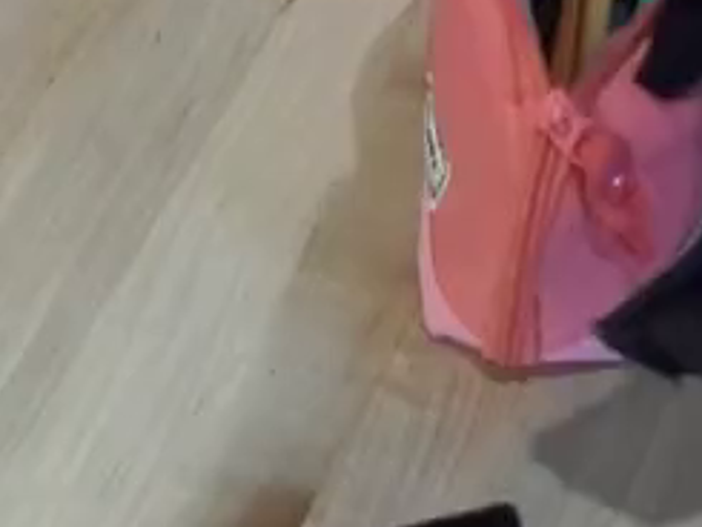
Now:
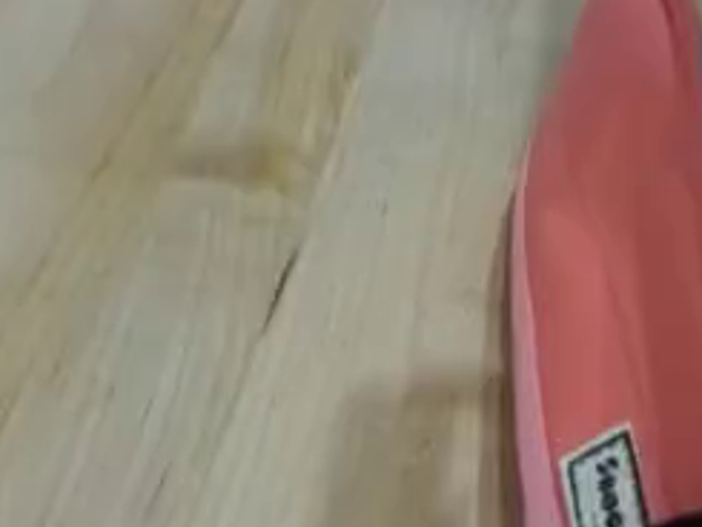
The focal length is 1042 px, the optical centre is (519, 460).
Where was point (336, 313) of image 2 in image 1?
[344, 5]
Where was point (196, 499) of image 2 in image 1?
[206, 130]
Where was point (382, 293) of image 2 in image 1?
out of view
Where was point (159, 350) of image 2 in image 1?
[200, 11]
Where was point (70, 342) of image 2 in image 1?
out of view
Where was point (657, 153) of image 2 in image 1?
out of view
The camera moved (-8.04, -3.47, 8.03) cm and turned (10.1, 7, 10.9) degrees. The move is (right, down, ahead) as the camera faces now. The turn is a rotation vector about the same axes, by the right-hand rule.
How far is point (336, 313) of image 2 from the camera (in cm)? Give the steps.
Match in image 1: (344, 5)
Lens distortion: small
With the camera's turn undone = (344, 5) rotated by (-10.1, -7, -10.9) degrees = (159, 250)
Shift in x = 159 − 336 = -177 px
Pixels from centre = 159 − 519 = -360 px
Depth = (focal length × move right − pixels from centre × move ahead) ÷ shift = (1042 × (-8.04) − (-360) × 8.03) ÷ (-177) = (-8377.68 − (-2890.8)) ÷ (-177) = -5486.88 ÷ (-177) = 31.0 cm
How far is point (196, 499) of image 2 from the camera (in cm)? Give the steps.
Match in image 1: (206, 130)
Lens distortion: small
With the camera's turn undone = (206, 130) rotated by (-10.1, -7, -10.9) degrees = (34, 389)
Shift in x = 34 − 196 = -162 px
Pixels from centre = 34 − 519 = -485 px
Depth = (focal length × move right − pixels from centre × move ahead) ÷ shift = (1042 × (-8.04) − (-485) × 8.03) ÷ (-162) = (-8377.68 − (-3894.55)) ÷ (-162) = -4483.13 ÷ (-162) = 27.7 cm
